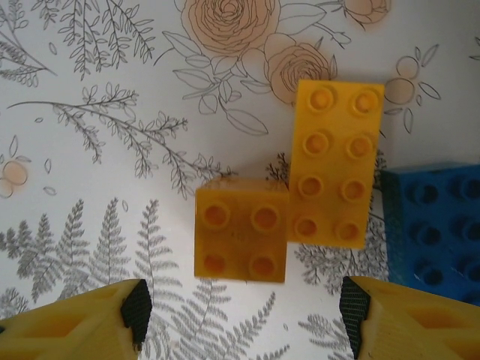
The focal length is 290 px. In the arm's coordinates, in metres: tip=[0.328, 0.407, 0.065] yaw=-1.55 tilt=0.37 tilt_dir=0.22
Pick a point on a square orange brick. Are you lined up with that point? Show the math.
Square orange brick: pixel (240, 234)
Going straight down, the gripper lands at: (246, 284)
Gap right in the picture ≈ -0.003 m
Gap up in the picture ≈ 0.017 m
Picture right, in the arm's axes = (cos(yaw), sin(yaw)) = (cos(-1.55), sin(-1.55)) = (0.021, -1.000)
Picture up, in the arm's axes = (-sin(yaw), cos(yaw)) = (1.000, 0.021)
Move = gap right × picture right + gap up × picture up = -0.003 × (0.021, -1.000) + 0.017 × (1.000, 0.021) = (0.017, 0.003) m
Target = tip + move = (0.328, 0.407) + (0.017, 0.003) = (0.345, 0.410) m
Distance to move = √(0.017² + 0.003²) = 0.017 m
Lined up (within 0.02 m)? 0.017 < 0.02, so yes
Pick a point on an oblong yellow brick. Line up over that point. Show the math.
Oblong yellow brick: pixel (337, 161)
Going straight down, the gripper lands at: (246, 284)
Gap right in the picture ≈ 0.034 m
Gap up in the picture ≈ 0.040 m
Picture right, in the arm's axes = (cos(yaw), sin(yaw)) = (cos(-1.55), sin(-1.55)) = (0.021, -1.000)
Picture up, in the arm's axes = (-sin(yaw), cos(yaw)) = (1.000, 0.021)
Move = gap right × picture right + gap up × picture up = 0.034 × (0.021, -1.000) + 0.040 × (1.000, 0.021) = (0.041, -0.033) m
Target = tip + move = (0.328, 0.407) + (0.041, -0.033) = (0.369, 0.374) m
Distance to move = √(0.041² + (-0.033)²) = 0.053 m
Lined up before the move (within 0.02 m)? 0.053 ≥ 0.02, so no
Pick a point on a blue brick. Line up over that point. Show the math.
Blue brick: pixel (435, 226)
Going straight down, the gripper lands at: (246, 284)
Gap right in the picture ≈ 0.070 m
Gap up in the picture ≈ 0.016 m
Picture right, in the arm's axes = (cos(yaw), sin(yaw)) = (cos(-1.55), sin(-1.55)) = (0.021, -1.000)
Picture up, in the arm's axes = (-sin(yaw), cos(yaw)) = (1.000, 0.021)
Move = gap right × picture right + gap up × picture up = 0.070 × (0.021, -1.000) + 0.016 × (1.000, 0.021) = (0.017, -0.070) m
Target = tip + move = (0.328, 0.407) + (0.017, -0.070) = (0.345, 0.337) m
Distance to move = √(0.017² + (-0.070)²) = 0.072 m
Lined up before the move (within 0.02 m)? 0.072 ≥ 0.02, so no
